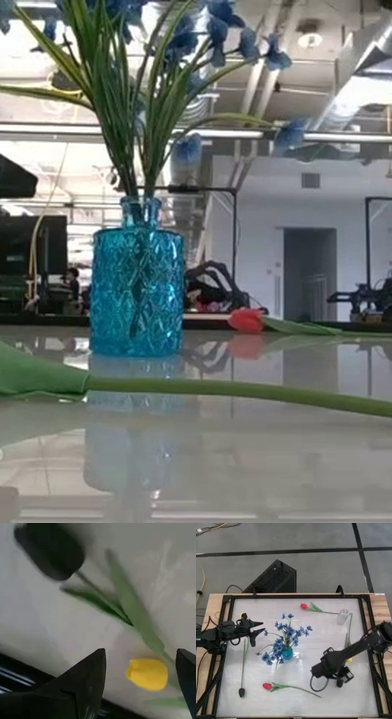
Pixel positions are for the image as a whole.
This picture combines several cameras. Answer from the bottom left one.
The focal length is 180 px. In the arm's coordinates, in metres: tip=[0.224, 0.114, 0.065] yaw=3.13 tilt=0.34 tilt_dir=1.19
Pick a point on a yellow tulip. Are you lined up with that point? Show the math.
Yellow tulip: pixel (147, 673)
Spot straight below the gripper: (147, 596)
Error right in the image ≈ 0.008 m
Error up in the image ≈ -0.090 m
Image right, in the arm's axes = (cos(yaw), sin(yaw)) = (cos(3.13), sin(3.13)) = (-1.000, 0.012)
Image up, in the arm's axes = (-sin(yaw), cos(yaw)) = (-0.012, -1.000)
Move = error right × image right + error up × image up = 0.008 × (-1.000, 0.012) + (-0.090) × (-0.012, -1.000) = (-0.007, 0.090) m
Target = tip + move = (0.224, 0.114) + (-0.007, 0.090) = (0.217, 0.204) m
Length of the move = √((-0.007)² + 0.090²) = 0.090 m
Lined up (within 0.02 m)? 0.090 ≥ 0.02, so no
